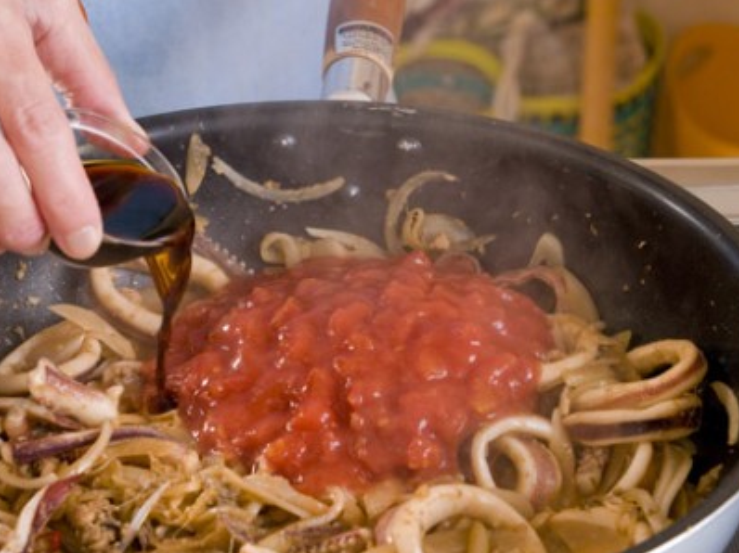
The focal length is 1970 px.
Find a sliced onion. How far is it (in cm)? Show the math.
Location: (273, 188)
Edge pixels: (214, 169), (340, 188)
Apparent size = √((340 − 214)² + (188 − 169)²) = 127 px
Physical size ≈ 4.0 cm
Distance from the camera = focal length × physical size / apparent size = 1970 × 4.0 / 127 = 62.0 cm
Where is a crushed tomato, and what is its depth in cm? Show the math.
Location: (353, 368)
Edge pixels: (171, 386), (550, 346)
Apparent size = √((550 − 171)² + (386 − 346)²) = 381 px
Physical size ≈ 10.6 cm
Distance from the camera = focal length × physical size / apparent size = 1970 × 10.6 / 381 = 54.8 cm
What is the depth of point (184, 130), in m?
0.592
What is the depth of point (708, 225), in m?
0.533
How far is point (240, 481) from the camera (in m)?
0.519
